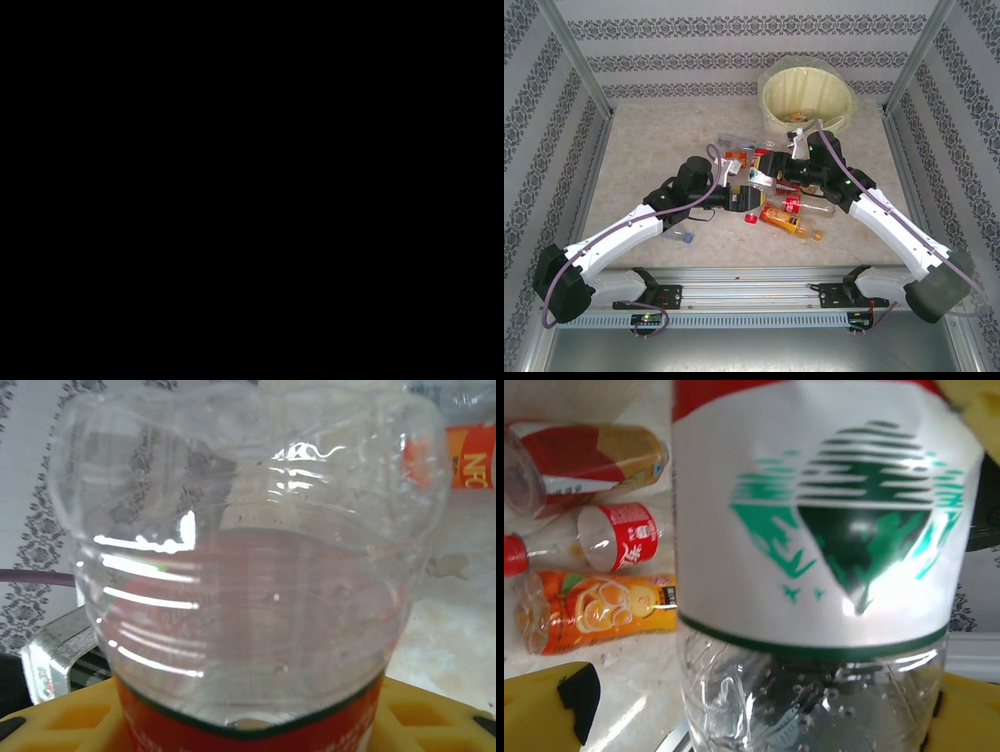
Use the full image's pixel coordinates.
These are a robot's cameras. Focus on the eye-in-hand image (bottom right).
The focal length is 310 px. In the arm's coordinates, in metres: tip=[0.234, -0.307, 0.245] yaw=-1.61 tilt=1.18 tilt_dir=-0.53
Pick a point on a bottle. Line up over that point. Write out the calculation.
Bottle: pixel (814, 535)
Spot straight below the gripper: (546, 703)
Gap right in the image: about -0.041 m (measured in the arm's xy plane; from this camera angle, the point appears right of the landing spot)
Gap up in the image: about 0.012 m
Image right, in the arm's axes = (cos(yaw), sin(yaw)) = (cos(-1.61), sin(-1.61)) = (-0.039, -0.999)
Image up, in the arm's axes = (-sin(yaw), cos(yaw)) = (0.999, -0.039)
Move = gap right * image right + gap up * image up = -0.041 * (-0.039, -0.999) + 0.012 * (0.999, -0.039) = (0.014, 0.040) m
Goal = tip + move = (0.234, -0.307) + (0.014, 0.040) = (0.248, -0.267) m
Distance to move = sqrt(0.014^2 + 0.040^2) = 0.042 m
Lined up to begin with (within 0.02 m)? 0.042 >= 0.02, so no
